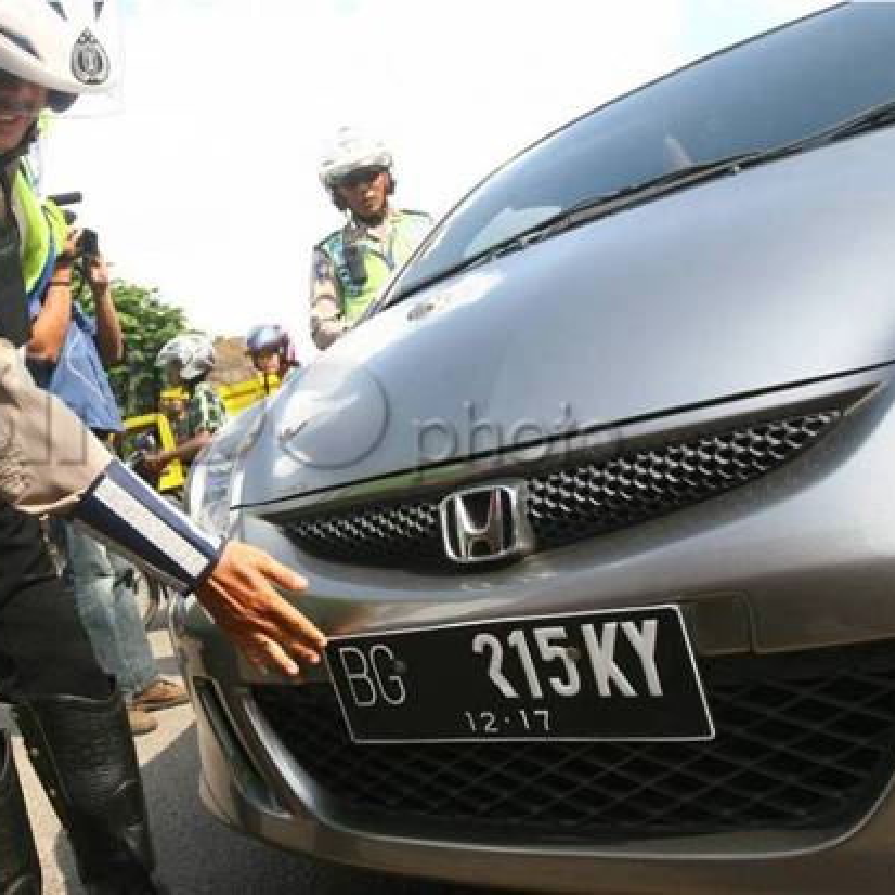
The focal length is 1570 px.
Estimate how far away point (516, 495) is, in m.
2.006
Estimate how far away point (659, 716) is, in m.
1.886
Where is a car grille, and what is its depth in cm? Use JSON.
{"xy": [644, 792], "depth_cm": 195.7}
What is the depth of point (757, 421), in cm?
187.2
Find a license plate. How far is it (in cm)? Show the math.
Position in the image: (525, 681)
Edges: (334, 685), (698, 677)
Apparent size = sqrt((698 - 334)^2 + (685 - 677)^2) = 364 px
True size: about 45.3 cm
Distance = focal length * true size / apparent size = 1570 * 45.3 / 364 = 195.4 cm
